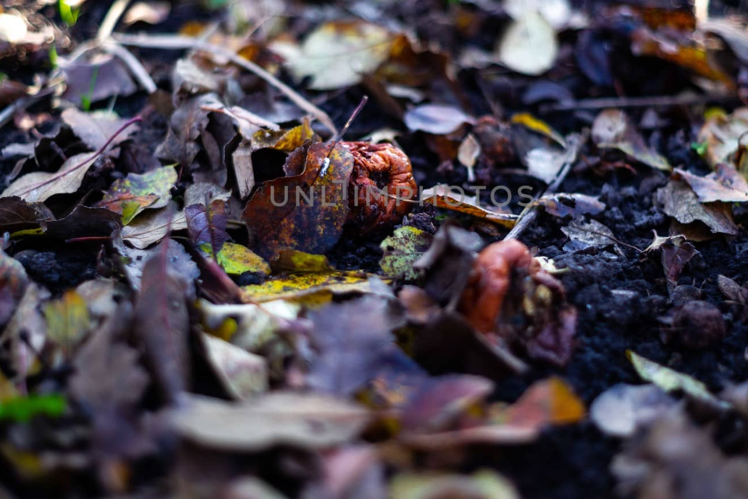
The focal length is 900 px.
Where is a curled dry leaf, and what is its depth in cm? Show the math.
Pixel: (165, 322)
Edge pixels: (159, 247), (172, 401)
Apparent size = √((172 − 159)² + (401 − 247)²) = 155 px
Actual size ≈ 5.2 cm
Distance = focal length × actual size ÷ apparent size = 900 × 5.2 ÷ 155 = 30.2 cm
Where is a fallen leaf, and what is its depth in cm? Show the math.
Pixel: (270, 421)
Edge pixels: (171, 421), (369, 419)
Apparent size = √((369 − 171)² + (421 − 419)²) = 198 px
Actual size ≈ 5.9 cm
Distance = focal length × actual size ÷ apparent size = 900 × 5.9 ÷ 198 = 26.8 cm
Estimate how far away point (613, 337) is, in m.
0.343
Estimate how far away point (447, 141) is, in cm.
44.7
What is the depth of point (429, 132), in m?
0.446
